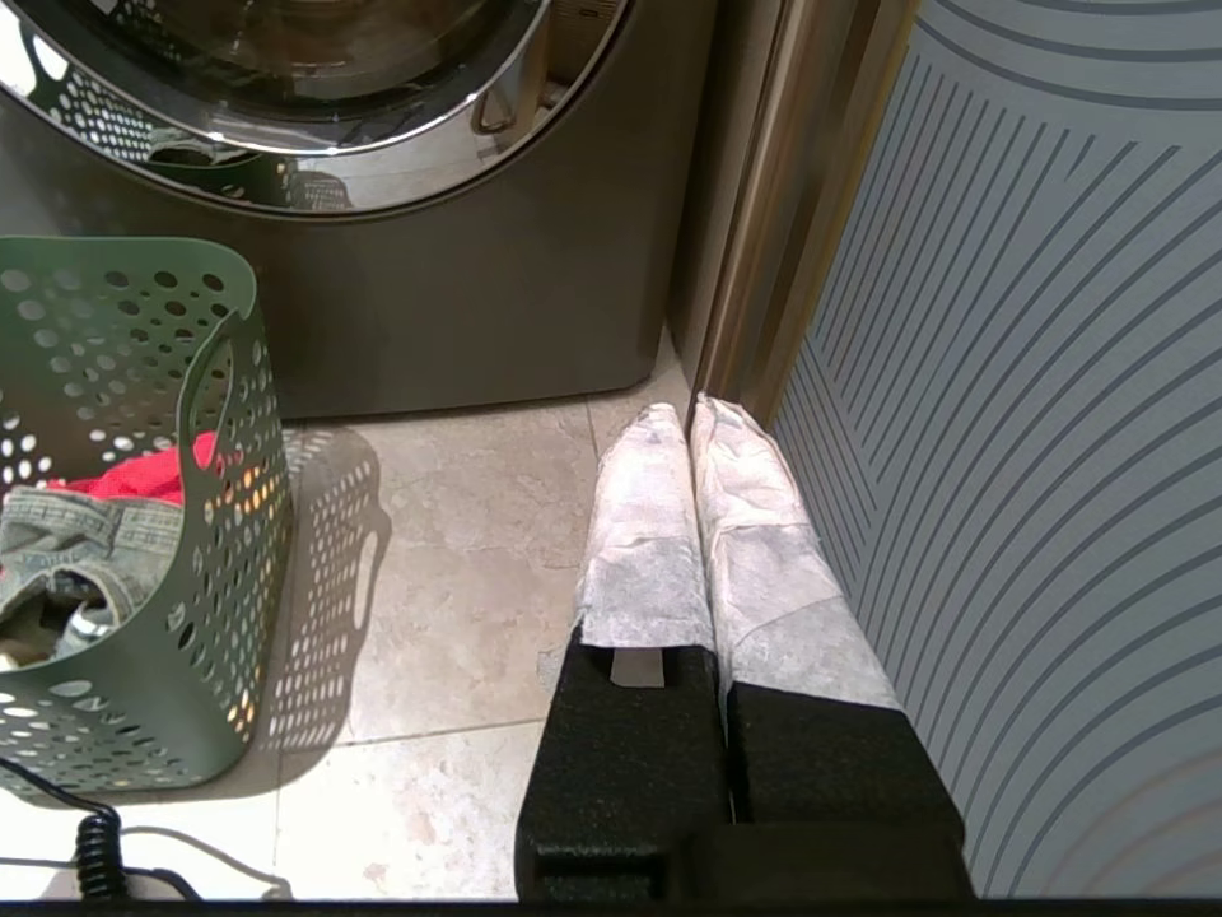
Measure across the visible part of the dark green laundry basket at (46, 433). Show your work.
Real span ~ 41.5 cm
Edges: (46, 240), (46, 776)
Span in pixels = 776 - 240 = 536 px
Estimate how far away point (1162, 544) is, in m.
0.24
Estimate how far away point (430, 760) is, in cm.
72.6
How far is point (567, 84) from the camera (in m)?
0.68
